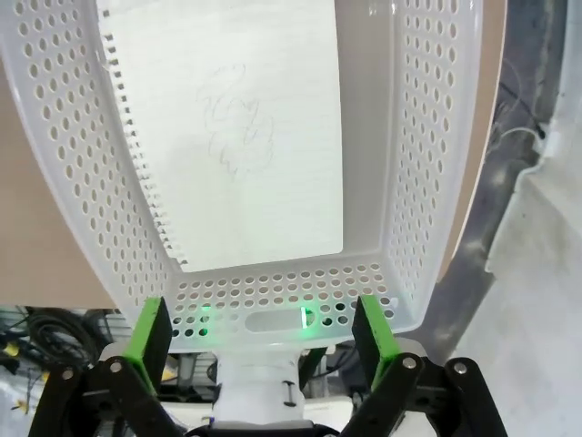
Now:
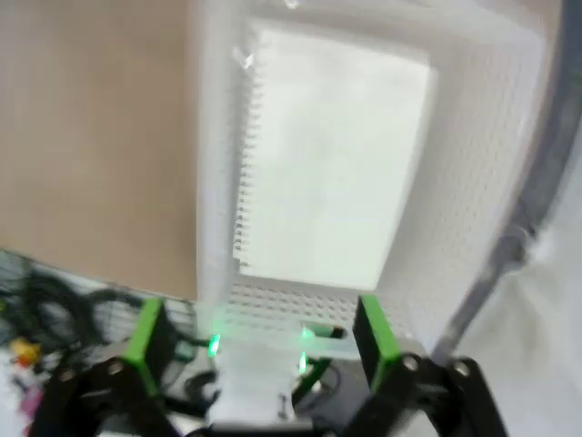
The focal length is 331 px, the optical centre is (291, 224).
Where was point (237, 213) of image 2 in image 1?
[151, 211]
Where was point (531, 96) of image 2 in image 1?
out of view
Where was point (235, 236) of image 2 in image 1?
[161, 235]
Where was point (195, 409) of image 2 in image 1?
hidden
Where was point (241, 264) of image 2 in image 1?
[180, 262]
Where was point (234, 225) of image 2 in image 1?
[154, 224]
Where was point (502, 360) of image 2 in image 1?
[534, 267]
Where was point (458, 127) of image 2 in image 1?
[384, 25]
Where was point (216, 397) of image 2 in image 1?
[218, 394]
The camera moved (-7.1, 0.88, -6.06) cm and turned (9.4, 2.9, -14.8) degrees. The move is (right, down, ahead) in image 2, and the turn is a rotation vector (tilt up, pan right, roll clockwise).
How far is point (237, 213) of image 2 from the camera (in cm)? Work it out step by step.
Same point in image 1: (151, 211)
Lens distortion: too large to triangulate
Estimated depth ≈ 29.8 cm
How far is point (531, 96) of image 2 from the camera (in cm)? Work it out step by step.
Same point in image 1: out of view, so can't triangulate
Estimated depth ≈ 16.6 cm
